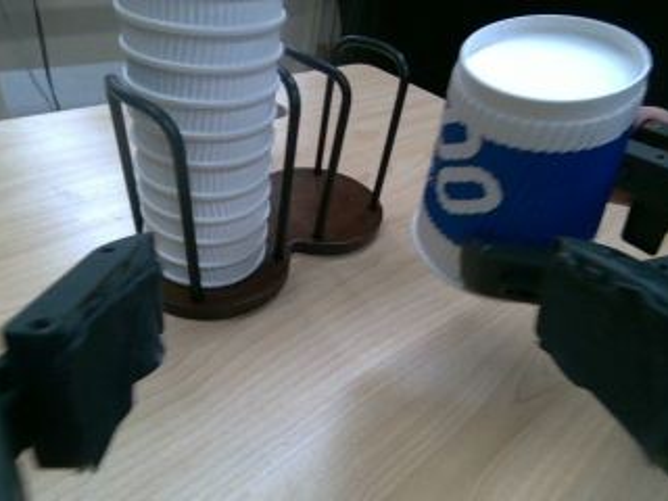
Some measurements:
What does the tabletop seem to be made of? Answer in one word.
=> Wood
Depth of the point at (17,299) from the viewer in millimeters? Digits only.
=> 257
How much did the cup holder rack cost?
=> I can't tell what the rack cost from the photo.
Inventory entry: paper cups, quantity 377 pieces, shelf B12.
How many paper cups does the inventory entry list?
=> The entry lists 377 pieces.
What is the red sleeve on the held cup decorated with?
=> The sleeve is actually blue, and it has white lettering or shapes on it.
What's the camera's distance to the point at (287,84) in millimeters? Digits only.
=> 243
Which of these is closer to the viewer: the point at (527,322) or the held cup located at (535,147)?
=> held cup located at (535,147)
